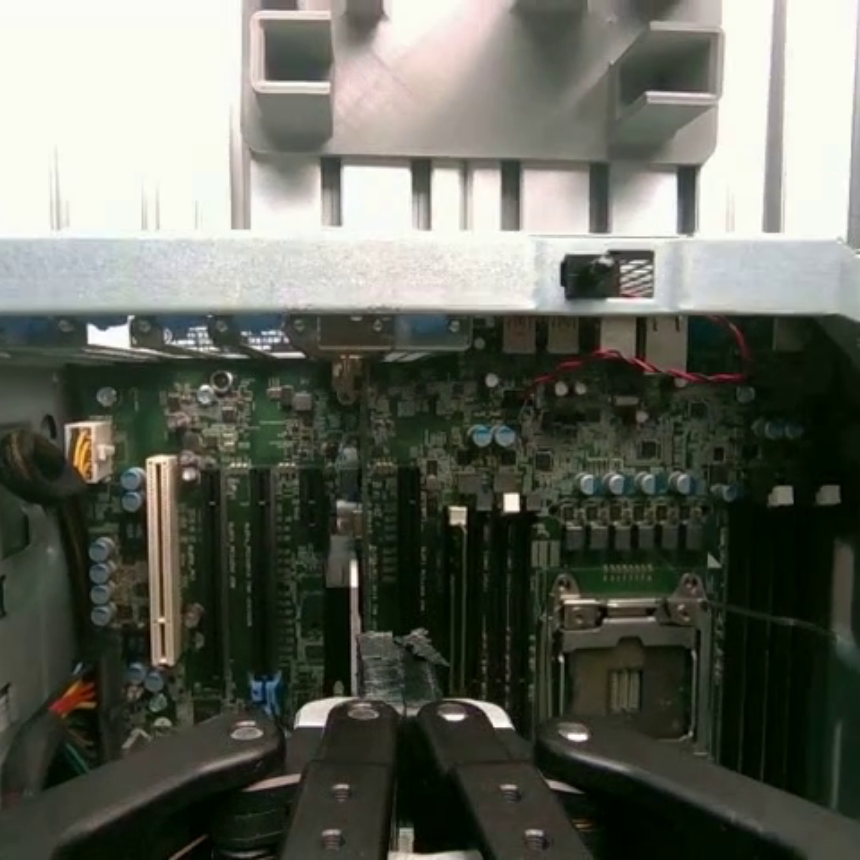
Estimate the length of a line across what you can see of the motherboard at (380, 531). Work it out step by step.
True size ≈ 27.2 cm
Opposite edges: (90, 531), (724, 531)
Apparent size = 724 - 90 = 634 px
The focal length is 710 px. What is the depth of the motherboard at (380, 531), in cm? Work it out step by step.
Distance from the camera = focal length × true size / apparent size = 710 × 27.2 / 634 = 30.5 cm
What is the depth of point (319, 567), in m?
0.301
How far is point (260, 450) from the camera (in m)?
0.297
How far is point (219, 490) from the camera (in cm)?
29.0
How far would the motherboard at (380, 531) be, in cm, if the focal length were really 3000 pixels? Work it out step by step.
Distance from the camera = focal length × true size / apparent size = 3000 × 27.2 / 634 = 128.7 cm
